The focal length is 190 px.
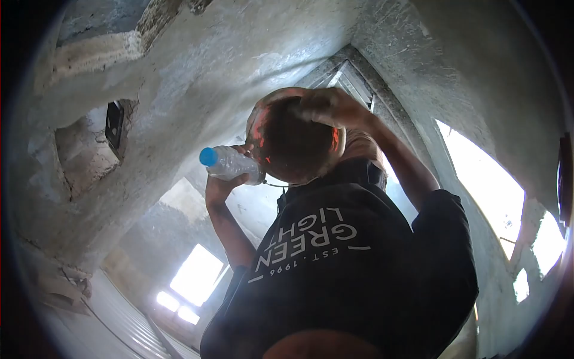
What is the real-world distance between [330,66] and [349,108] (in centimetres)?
211.0

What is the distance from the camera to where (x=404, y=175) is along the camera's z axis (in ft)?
1.028

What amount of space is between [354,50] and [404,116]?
1076mm

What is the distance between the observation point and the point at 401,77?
3.924ft

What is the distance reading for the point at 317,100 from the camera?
326mm

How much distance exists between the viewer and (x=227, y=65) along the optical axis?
0.500 m

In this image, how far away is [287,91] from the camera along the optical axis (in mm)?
447

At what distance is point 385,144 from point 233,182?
304mm

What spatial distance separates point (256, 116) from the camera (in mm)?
500

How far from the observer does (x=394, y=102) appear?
1921 mm

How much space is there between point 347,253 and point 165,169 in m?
1.074

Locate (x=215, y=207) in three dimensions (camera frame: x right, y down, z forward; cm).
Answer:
(-16.7, 6.3, 38.6)

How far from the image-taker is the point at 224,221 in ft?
1.315

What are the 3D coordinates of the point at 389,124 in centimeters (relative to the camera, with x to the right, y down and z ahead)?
(136.5, -75.6, 218.9)

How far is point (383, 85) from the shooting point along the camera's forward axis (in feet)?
6.154

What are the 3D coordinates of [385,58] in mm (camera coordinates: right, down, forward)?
(812, -1025, 1160)
